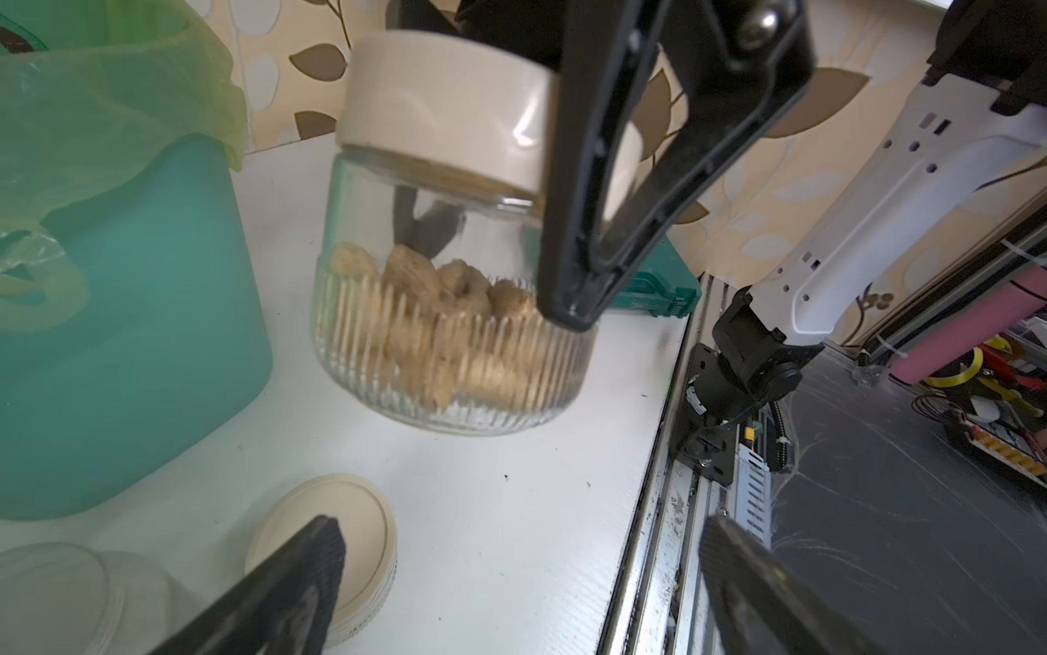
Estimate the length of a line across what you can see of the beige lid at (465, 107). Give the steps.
True span ≈ 5.0 cm
Edge pixels: (348, 77), (553, 131)
Apparent span = √((553 - 348)² + (131 - 77)²) = 212 px
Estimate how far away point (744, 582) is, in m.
0.08
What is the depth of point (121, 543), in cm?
24.5
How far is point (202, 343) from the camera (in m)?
0.24
